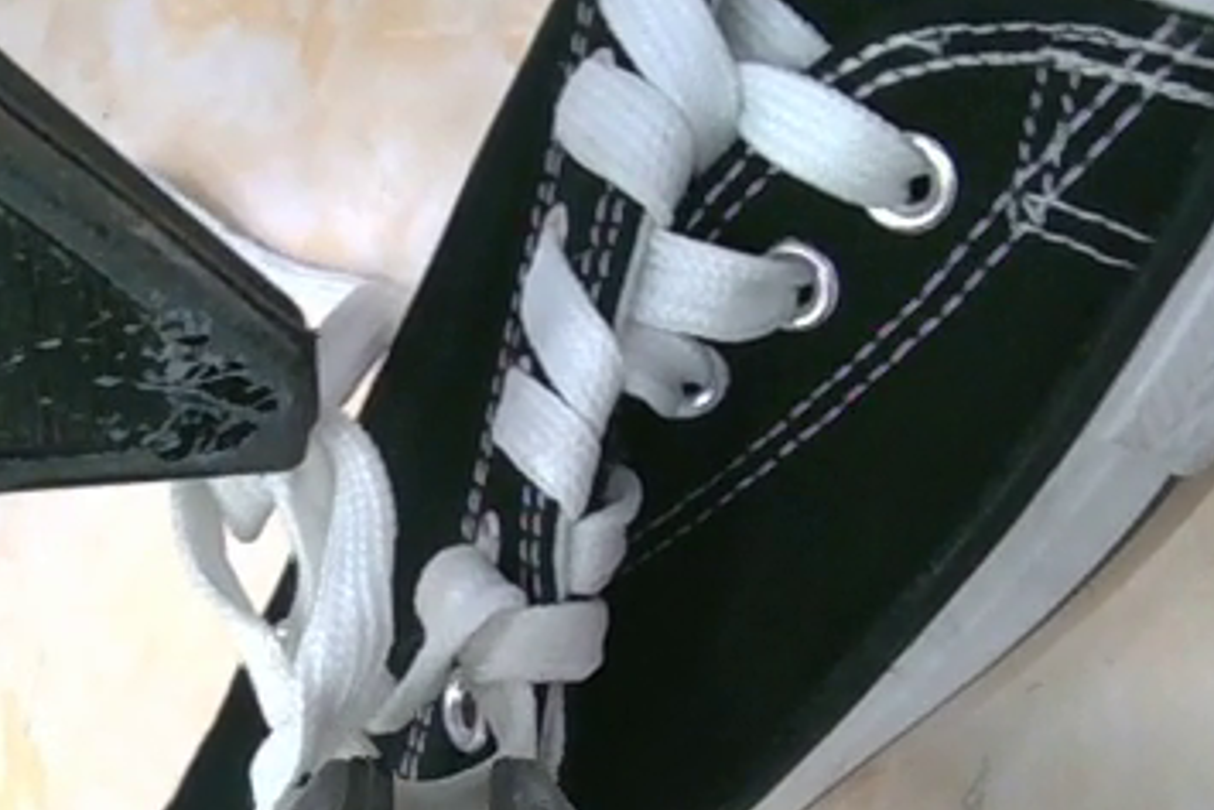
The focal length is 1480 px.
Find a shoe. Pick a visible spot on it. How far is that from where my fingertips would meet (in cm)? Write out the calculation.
Where the fingertips would meet: pixel (433, 792), depth ≈ 14.9 cm
Shoe: pixel (938, 158), depth ≈ 14.0 cm
Ahead = object depth - fingertip depth = 14.0 - 14.9 = -0.9 cm
Right of the fingertips ≈ 4.8 cm
Down from the fingertips ≈ -6.1 cm
Total distance = sqrt(ahead^2 + right^2 + down^2) = sqrt((-0.9)^2 + 4.8^2 + (-6.1)^2) = 7.8 cm
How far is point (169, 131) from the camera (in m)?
0.272
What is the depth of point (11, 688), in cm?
30.7
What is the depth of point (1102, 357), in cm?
13.8
